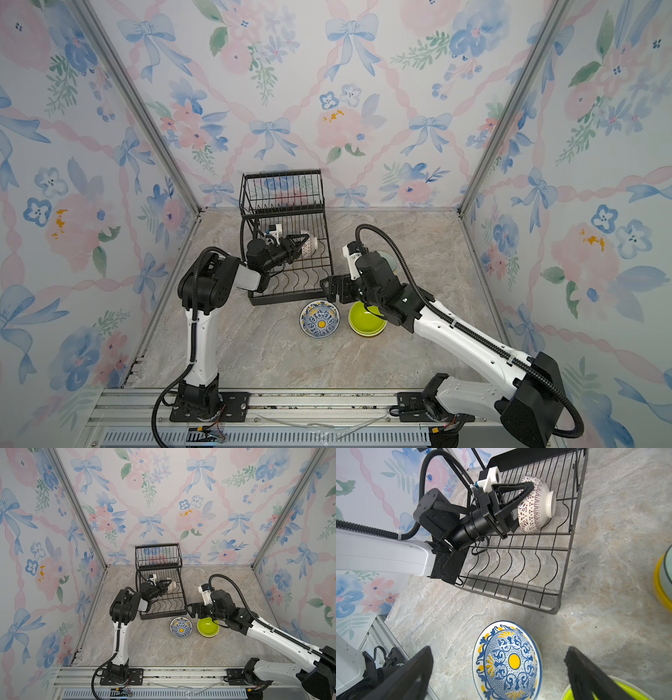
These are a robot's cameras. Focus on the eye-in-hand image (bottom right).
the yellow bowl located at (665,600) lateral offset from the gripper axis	right: 8 inches
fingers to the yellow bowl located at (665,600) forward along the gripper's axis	3 inches
